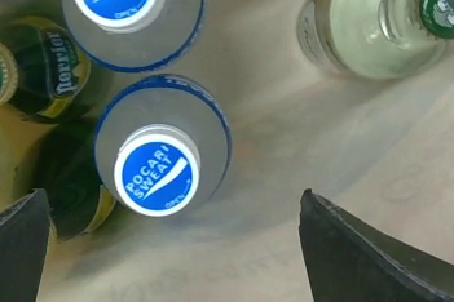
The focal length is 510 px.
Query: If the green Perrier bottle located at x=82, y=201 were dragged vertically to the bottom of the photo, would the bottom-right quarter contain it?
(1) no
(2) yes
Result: (1)
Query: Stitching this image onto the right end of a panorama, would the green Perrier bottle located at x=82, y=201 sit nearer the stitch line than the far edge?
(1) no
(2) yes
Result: (2)
